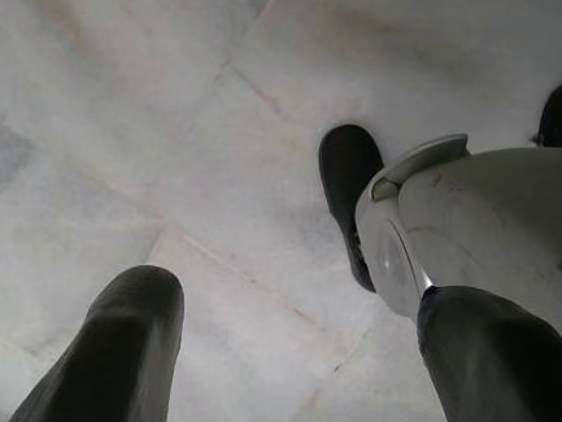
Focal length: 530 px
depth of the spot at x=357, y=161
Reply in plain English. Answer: From where the picture was taken, the spot at x=357, y=161 is about 591 millimeters away.
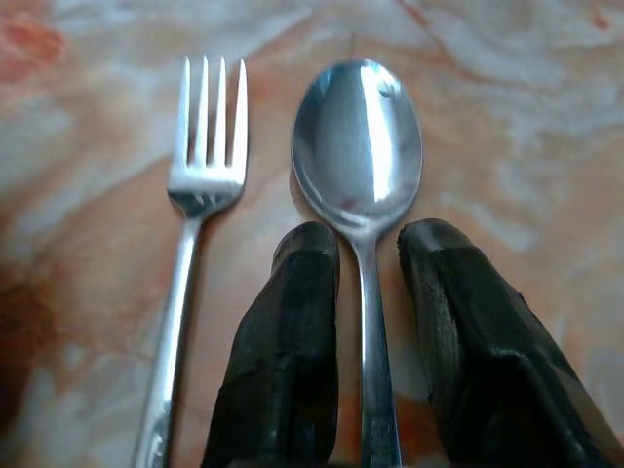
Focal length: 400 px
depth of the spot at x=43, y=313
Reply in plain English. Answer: From where the picture was taken, the spot at x=43, y=313 is about 103 millimeters away.
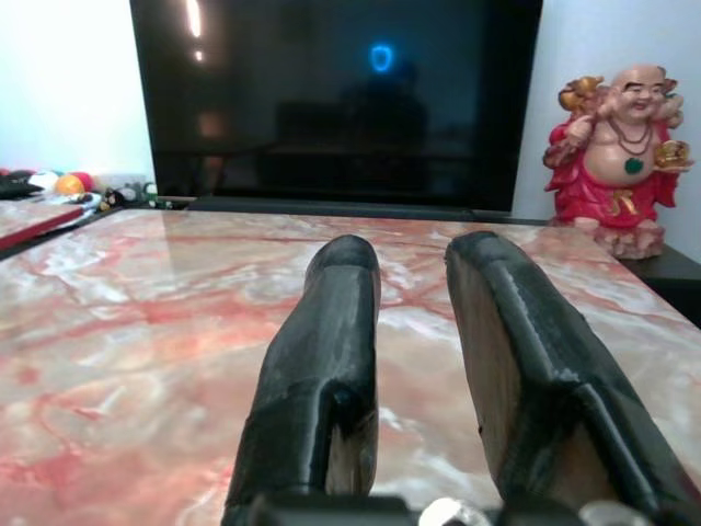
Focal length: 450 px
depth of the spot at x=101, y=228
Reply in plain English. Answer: From where the picture was taken, the spot at x=101, y=228 is about 777 millimeters away.
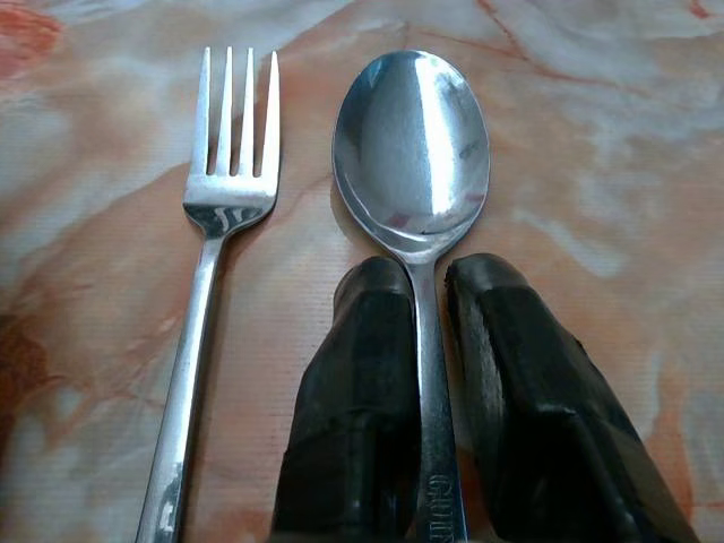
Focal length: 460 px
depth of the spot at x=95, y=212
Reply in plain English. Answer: From where the picture was taken, the spot at x=95, y=212 is about 115 millimeters away.
